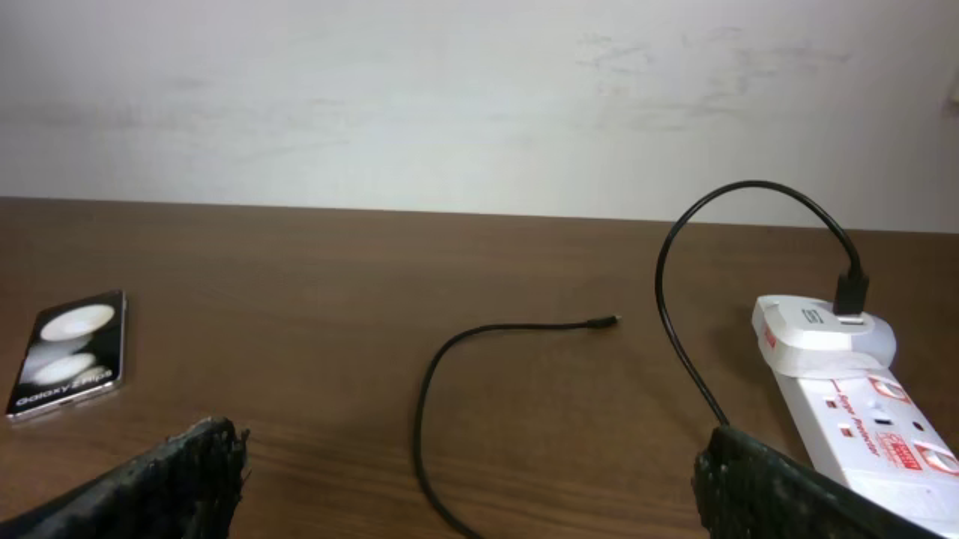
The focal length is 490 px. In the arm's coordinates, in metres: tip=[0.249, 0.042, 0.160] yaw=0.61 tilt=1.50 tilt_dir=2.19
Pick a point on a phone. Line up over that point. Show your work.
Phone: pixel (71, 369)
Going straight down, the gripper lands: below the image
Error right in the image ≈ -0.337 m
Error up in the image ≈ 0.230 m
Image right, in the arm's axes = (cos(yaw), sin(yaw)) = (cos(0.61), sin(0.61)) = (0.820, 0.573)
Image up, in the arm's axes = (-sin(yaw), cos(yaw)) = (-0.573, 0.820)
Move = error right × image right + error up × image up = -0.337 × (0.820, 0.573) + 0.230 × (-0.573, 0.820) = (-0.408, -0.005) m
Target = tip + move = (0.249, 0.042) + (-0.408, -0.005) = (-0.159, 0.037) m
Distance to move = √((-0.408)² + (-0.005)²) = 0.408 m
Already lined up (within 0.02 m)? 0.408 ≥ 0.02, so no
